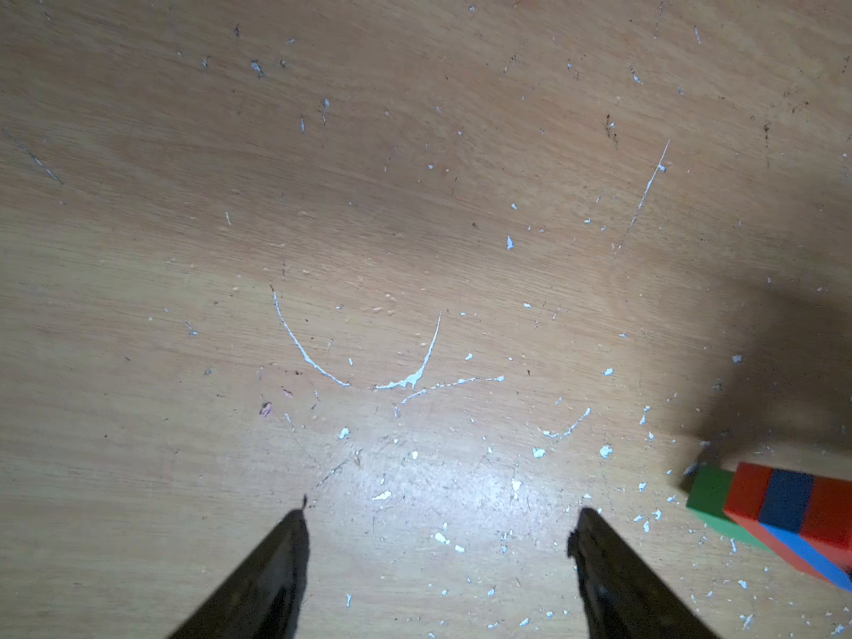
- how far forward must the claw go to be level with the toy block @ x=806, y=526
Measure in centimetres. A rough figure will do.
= 6
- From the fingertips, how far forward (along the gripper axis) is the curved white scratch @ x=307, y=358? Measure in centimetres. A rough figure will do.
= 12
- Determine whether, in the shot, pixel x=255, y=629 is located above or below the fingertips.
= below
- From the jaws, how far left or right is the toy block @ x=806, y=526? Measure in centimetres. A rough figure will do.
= right by 20
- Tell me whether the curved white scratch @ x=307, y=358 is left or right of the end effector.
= left
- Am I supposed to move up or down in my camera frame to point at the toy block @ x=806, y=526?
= down
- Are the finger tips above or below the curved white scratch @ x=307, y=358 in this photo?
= below
